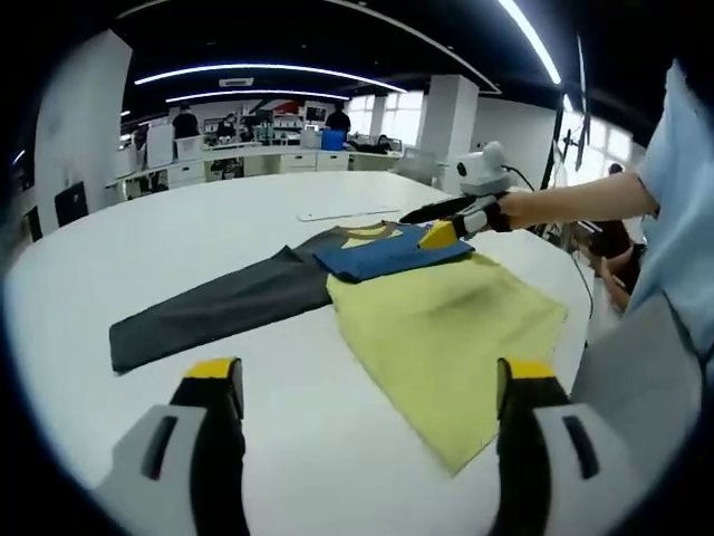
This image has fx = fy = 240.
Query: How far off is point [293, 334] from whoever took this picture?
A. 24.5cm B. 13.6cm C. 7.5cm D. 4.2cm
Result: A
Query: Give me the depth of point [369, 184].
A. 91.1cm B. 136.9cm
Result: A
Query: In this picture, how far from the camera is point [242, 139]?
A. 269.6cm B. 468.7cm
Result: B
Query: Depth to point [363, 315], please.
A. 39.1cm B. 27.9cm
Result: B
Query: What distance is point [280, 443] from the camera at?
A. 7.1cm B. 3.7cm C. 1.9cm D. 13.7cm
Result: D
